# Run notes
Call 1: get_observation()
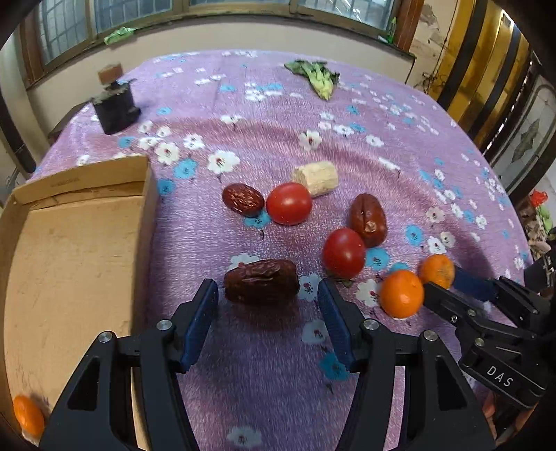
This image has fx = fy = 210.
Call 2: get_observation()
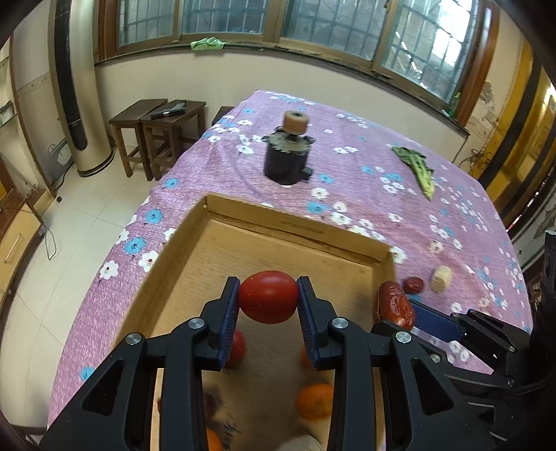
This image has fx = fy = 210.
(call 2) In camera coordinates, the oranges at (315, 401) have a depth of one hundred eleven millimetres.
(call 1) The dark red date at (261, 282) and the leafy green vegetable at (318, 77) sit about three hundred forty-seven millimetres from each other.
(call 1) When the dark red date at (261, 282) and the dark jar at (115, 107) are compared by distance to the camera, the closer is the dark red date.
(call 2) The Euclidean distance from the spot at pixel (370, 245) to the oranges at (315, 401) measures one hundred fifty-five millimetres.
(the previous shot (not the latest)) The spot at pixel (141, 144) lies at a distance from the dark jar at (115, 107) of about eighty-six millimetres.
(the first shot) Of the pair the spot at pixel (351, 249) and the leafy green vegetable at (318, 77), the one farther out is the leafy green vegetable at (318, 77).
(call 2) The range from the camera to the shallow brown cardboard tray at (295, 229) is two hundred twelve millimetres.
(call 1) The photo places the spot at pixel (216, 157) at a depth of one hundred seventy-seven millimetres.
